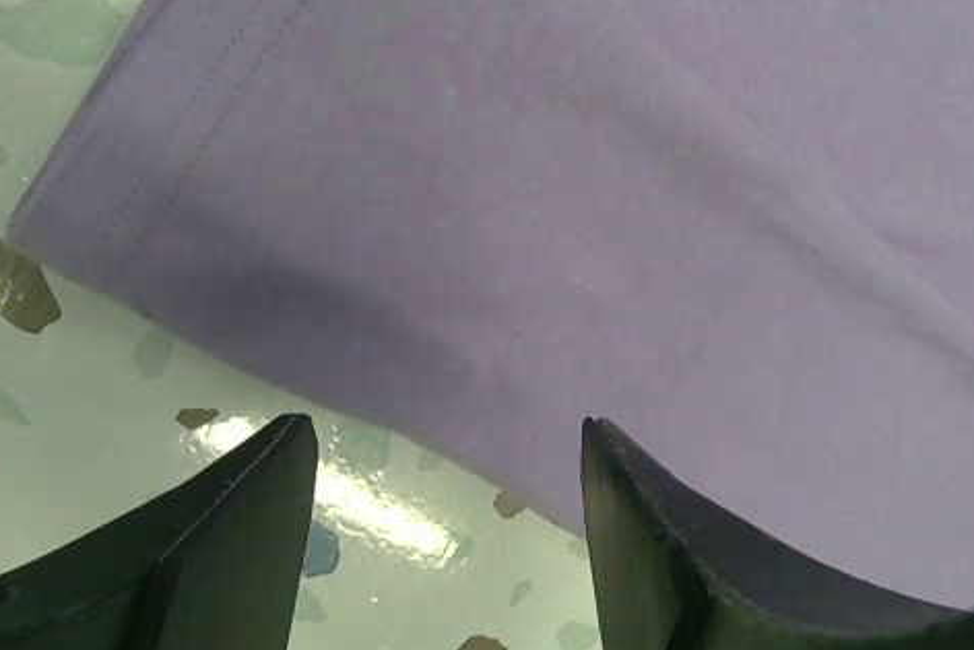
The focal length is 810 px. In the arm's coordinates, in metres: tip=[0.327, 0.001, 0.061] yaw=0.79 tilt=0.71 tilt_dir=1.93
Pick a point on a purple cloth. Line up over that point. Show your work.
Purple cloth: at (708, 128)
Spot straight below the gripper: (382, 358)
Offset right in the picture ≈ 0.089 m
Offset up in the picture ≈ 0.055 m
Picture right, in the arm's axes = (cos(yaw), sin(yaw)) = (cos(0.79), sin(0.79)) = (0.704, 0.710)
Picture up, in the arm's axes = (-sin(yaw), cos(yaw)) = (-0.710, 0.704)
Move = offset right * picture right + offset up * picture up = 0.089 * (0.704, 0.710) + 0.055 * (-0.710, 0.704) = (0.024, 0.102) m
New position = tip + move = (0.327, 0.001) + (0.024, 0.102) = (0.351, 0.103) m
Distance to move = sqrt(0.024^2 + 0.102^2) = 0.105 m
Lined up before moving (within 0.02 m)? 0.105 >= 0.02, so no
